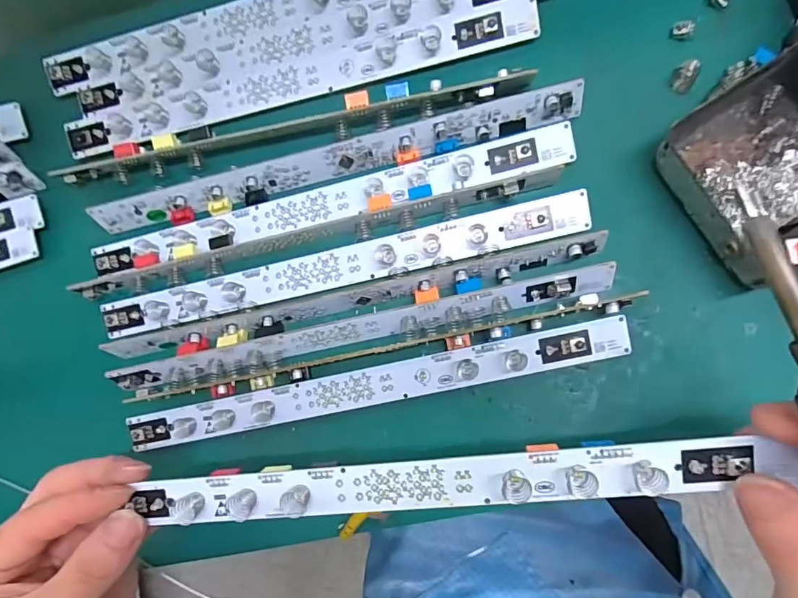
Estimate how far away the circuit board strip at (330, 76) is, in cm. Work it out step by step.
Opposite edges: (66, 137), (536, 10)
Real size ≈ 28.6 cm
Size in pixels = √((536 − 66)² + (137 − 10)²) = 487 px
Focal length ≈ 470 px
Depth = focal length × real size ÷ size in pixels = 470 × 28.6 ÷ 487 = 27.6 cm
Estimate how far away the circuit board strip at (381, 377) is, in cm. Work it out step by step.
Opposite edges: (130, 434), (629, 333)
Real size ≈ 29.0 cm
Size in pixels = √((629 − 130)² + (434 − 333)²) = 509 px
Depth = focal length × real size ÷ size in pixels = 470 × 29.0 ÷ 509 = 26.8 cm
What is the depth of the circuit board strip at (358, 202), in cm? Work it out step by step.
Opposite edges: (98, 268), (574, 139)
Real size ≈ 28.3 cm
Size in pixels = √((574 − 98)² + (268 − 139)²) = 493 px
Depth = focal length × real size ÷ size in pixels = 470 × 28.3 ÷ 493 = 27.0 cm
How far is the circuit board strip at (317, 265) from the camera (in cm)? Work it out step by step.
Opposite edges: (103, 322), (590, 209)
Real size ≈ 28.6 cm
Size in pixels = √((590 − 103)² + (322 − 209)²) = 500 px
Depth = focal length × real size ÷ size in pixels = 470 × 28.6 ÷ 500 = 26.9 cm
